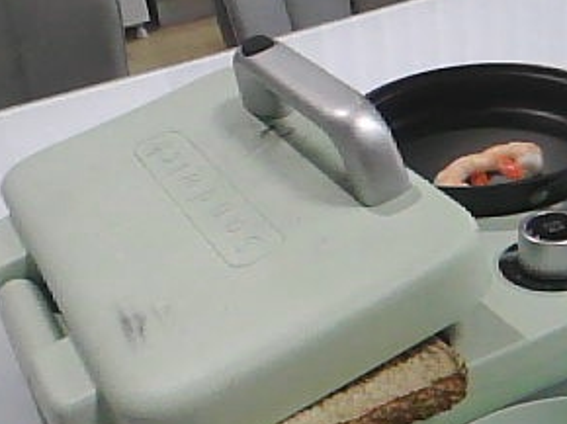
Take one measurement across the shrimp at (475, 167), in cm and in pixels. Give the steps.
Actual span ≈ 5.9 cm
Edges: (437, 174), (541, 155)
Span in pixels = √((541 − 437)² + (174 − 155)²) = 106 px
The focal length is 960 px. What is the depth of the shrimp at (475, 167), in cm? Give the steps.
Depth = focal length × actual span / span in pixels = 960 × 5.9 / 106 = 53.4 cm
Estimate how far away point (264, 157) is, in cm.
46.0
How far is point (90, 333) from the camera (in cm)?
39.1
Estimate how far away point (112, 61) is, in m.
1.217
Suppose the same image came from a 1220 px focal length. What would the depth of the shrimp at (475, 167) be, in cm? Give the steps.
Depth = focal length × actual span / span in pixels = 1220 × 5.9 / 106 = 67.9 cm
